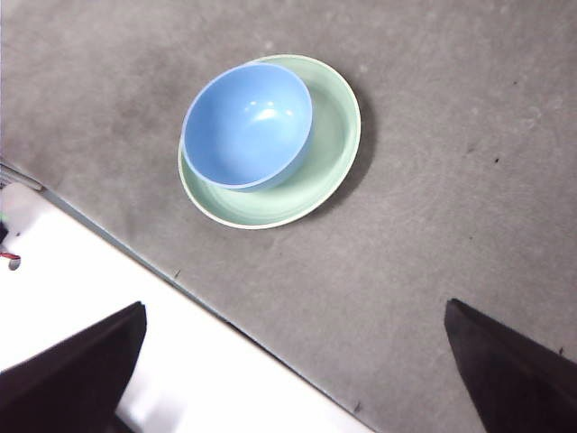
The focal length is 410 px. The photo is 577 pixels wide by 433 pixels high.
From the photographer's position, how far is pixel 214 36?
51.9 cm

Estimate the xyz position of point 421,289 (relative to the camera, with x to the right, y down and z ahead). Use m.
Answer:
(0.108, 0.063, 0.350)

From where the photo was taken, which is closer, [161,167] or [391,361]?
[391,361]

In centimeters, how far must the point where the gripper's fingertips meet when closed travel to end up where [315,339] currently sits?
25.2

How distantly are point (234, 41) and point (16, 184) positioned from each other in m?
0.339

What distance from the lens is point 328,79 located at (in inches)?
16.67

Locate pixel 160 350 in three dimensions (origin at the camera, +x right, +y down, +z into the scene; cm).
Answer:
(-13.1, 13.2, 39.8)

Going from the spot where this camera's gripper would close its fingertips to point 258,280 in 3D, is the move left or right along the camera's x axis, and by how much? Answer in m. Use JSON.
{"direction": "left", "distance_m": 0.037}

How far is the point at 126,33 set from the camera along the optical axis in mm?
568

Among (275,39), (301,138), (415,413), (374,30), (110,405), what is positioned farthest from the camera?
(275,39)

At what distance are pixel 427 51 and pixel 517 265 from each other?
0.232m

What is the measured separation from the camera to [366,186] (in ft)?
1.291

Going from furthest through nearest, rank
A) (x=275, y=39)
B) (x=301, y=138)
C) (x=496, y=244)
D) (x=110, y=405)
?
(x=275, y=39) → (x=301, y=138) → (x=496, y=244) → (x=110, y=405)

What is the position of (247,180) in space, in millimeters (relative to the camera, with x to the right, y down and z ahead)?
(-49, -35, 414)

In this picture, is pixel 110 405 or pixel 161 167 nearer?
pixel 110 405

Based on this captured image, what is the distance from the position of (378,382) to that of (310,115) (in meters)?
0.236

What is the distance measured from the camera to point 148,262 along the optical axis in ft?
1.443

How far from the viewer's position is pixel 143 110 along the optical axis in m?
0.513

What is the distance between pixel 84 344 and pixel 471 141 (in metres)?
0.369

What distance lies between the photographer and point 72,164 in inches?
20.36

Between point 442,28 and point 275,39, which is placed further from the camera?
point 275,39

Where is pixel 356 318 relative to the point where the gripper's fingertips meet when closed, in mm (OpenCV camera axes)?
(52, 61, 234)

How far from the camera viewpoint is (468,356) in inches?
4.21

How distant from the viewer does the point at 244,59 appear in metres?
0.493

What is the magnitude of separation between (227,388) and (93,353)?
0.983 ft

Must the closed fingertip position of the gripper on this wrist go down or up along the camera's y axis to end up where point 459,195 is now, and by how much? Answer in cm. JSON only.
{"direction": "up", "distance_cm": 4.8}

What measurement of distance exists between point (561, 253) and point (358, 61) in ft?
0.891
